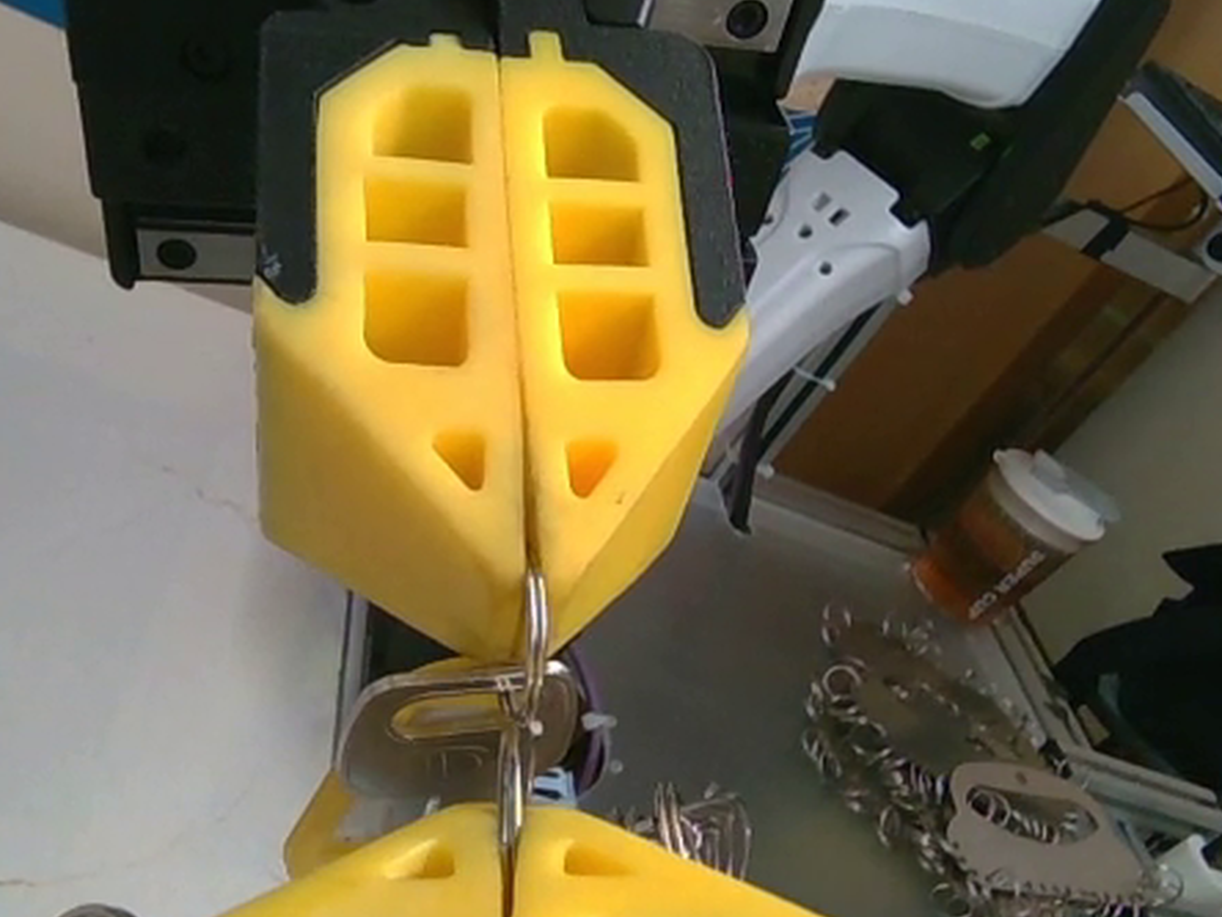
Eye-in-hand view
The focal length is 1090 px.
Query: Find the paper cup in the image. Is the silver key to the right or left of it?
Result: left
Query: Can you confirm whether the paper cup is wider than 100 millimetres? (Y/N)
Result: N
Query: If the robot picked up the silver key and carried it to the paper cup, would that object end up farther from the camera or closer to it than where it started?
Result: farther
